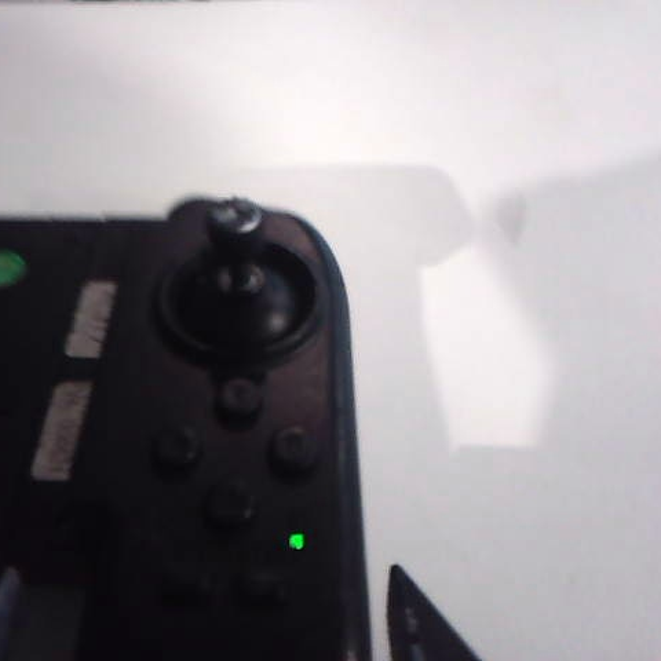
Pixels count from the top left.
Relative to the gripper, how far over to the left or right is the controller? Spell it out. left: two centimetres
Distance from the jaw tips to the controller along the approach axis? Spell it out. two centimetres
